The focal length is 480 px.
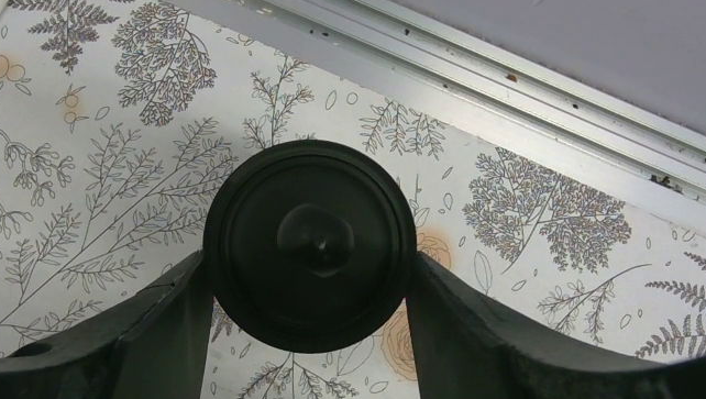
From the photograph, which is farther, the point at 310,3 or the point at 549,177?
the point at 310,3

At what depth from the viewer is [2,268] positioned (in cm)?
22.4

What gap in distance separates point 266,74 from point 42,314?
168 millimetres

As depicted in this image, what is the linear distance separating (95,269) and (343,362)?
5.28 inches

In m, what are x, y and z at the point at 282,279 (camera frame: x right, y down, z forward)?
(-0.020, 0.022, 0.129)

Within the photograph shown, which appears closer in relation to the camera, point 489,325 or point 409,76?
point 489,325

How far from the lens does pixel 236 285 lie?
13.0 centimetres

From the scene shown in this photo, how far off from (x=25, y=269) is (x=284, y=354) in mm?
137

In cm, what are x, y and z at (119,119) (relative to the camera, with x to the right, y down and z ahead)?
(-12.3, -4.2, 24.0)

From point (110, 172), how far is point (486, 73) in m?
0.222

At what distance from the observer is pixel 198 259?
0.130m

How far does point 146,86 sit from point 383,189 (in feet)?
0.552

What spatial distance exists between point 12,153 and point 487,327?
25.1 cm

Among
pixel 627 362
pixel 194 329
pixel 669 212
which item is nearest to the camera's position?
pixel 627 362

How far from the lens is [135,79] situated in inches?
9.61

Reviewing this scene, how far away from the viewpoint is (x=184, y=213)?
238 millimetres

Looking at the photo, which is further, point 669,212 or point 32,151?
point 669,212

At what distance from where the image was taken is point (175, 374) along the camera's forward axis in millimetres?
101

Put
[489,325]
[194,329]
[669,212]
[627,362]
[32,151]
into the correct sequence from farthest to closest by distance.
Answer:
[669,212] → [32,151] → [194,329] → [489,325] → [627,362]

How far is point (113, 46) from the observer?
0.245 meters

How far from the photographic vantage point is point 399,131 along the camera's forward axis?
258mm

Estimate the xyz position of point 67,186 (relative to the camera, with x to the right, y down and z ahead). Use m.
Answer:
(-0.147, -0.007, 0.233)

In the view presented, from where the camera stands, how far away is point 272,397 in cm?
23.2
